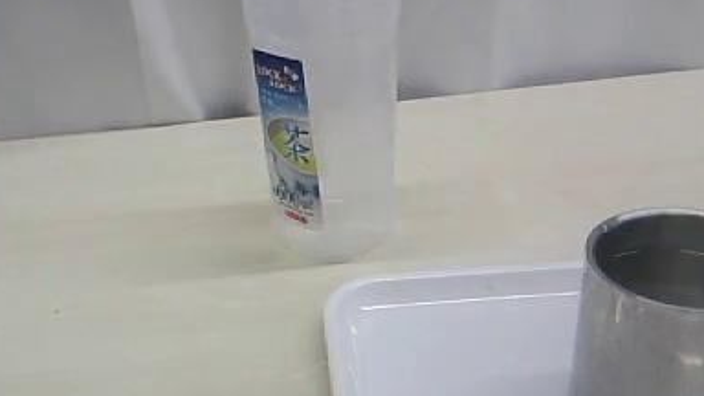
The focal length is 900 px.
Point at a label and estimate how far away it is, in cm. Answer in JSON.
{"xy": [279, 76], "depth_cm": 44.8}
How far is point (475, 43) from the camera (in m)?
0.661
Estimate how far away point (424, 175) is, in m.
0.579
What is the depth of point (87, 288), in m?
0.505
